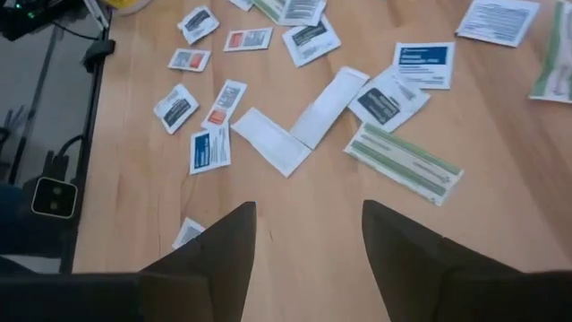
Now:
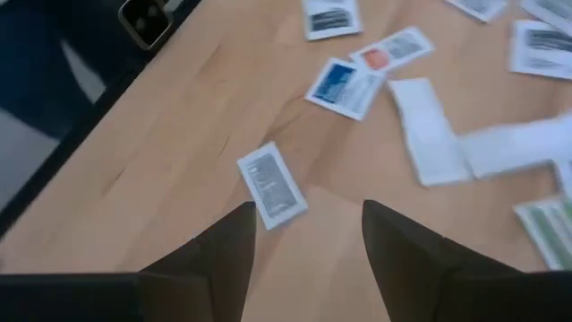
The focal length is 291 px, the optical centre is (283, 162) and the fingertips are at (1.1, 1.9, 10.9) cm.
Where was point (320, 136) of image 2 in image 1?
[213, 192]
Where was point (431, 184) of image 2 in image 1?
[290, 173]
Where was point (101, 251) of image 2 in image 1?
out of view
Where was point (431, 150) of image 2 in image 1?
[279, 151]
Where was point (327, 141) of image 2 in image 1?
[218, 191]
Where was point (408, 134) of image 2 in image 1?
[259, 150]
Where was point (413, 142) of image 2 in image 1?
[265, 153]
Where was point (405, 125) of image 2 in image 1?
[254, 146]
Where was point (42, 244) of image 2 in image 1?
out of view
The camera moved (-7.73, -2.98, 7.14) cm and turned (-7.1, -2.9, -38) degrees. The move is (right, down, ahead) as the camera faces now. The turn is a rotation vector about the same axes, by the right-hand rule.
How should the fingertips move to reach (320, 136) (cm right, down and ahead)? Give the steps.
Same point in image 1: (213, 192)
Lens distortion: small
Corrected for the turn = (213, 192) rotated by (7.1, 2.9, 38) degrees = (235, 114)
Disparity in x = 235 − 320 = -85 px
Pixels from centre = 235 − 283 = -48 px
Depth = (focal length × move right − pixels from centre × move ahead) / disparity = (291 × (-7.73) − (-48) × 7.14) / (-85) = (-2249.43 − (-342.72)) / (-85) = -1906.71 / (-85) = 22.4 cm
Right of the camera = (x − centre x) × depth / focal length = (320 − 283) × 22.4 / 291 = 2.8 cm
Down from the camera = (y − centre y) × depth / focal length = (136 − 162) × 22.4 / 291 = -2.0 cm
From the fingertips = (right, down, depth) − fingertips = (2.8, -2.0, 22.4) − (1.1, 1.9, 10.9) = (1.7, -3.9, 11.5) cm
If I closed now, would that point be between the fingertips? no
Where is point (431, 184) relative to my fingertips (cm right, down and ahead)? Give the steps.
Same point in image 1: (290, 173)
Lens distortion: small
Corrected for the turn = (290, 173) rotated by (7.1, 2.9, 38) degrees = (307, 146)
Disparity in x = 307 − 431 = -124 px
Pixels from centre = 307 − 283 = 24 px
Depth = (focal length × move right − pixels from centre × move ahead) / disparity = (291 × (-7.73) − 24 × 7.14) / (-124) = (-2249.43 − 171.36) / (-124) = -2420.79 / (-124) = 19.5 cm
Right of the camera = (x − centre x) × depth / focal length = (431 − 283) × 19.5 / 291 = 9.9 cm
Down from the camera = (y − centre y) × depth / focal length = (184 − 162) × 19.5 / 291 = 1.5 cm
From the fingertips = (right, down, depth) − fingertips = (9.9, 1.5, 19.5) − (1.1, 1.9, 10.9) = (8.8, -0.4, 8.6) cm
If I closed now, would that point be between the fingertips? no
